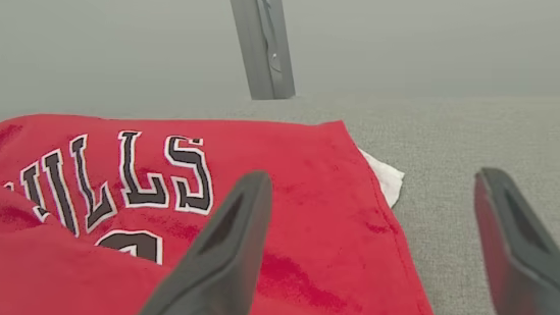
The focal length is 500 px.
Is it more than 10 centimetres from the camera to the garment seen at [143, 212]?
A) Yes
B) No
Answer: A)
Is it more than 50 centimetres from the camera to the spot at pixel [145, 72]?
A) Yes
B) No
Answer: A)
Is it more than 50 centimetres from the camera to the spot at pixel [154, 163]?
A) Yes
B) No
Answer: B)
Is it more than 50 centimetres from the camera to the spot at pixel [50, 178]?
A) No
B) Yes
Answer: A)
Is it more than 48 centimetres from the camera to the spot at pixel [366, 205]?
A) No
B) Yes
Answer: A)
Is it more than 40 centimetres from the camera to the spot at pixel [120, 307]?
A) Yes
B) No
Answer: B)
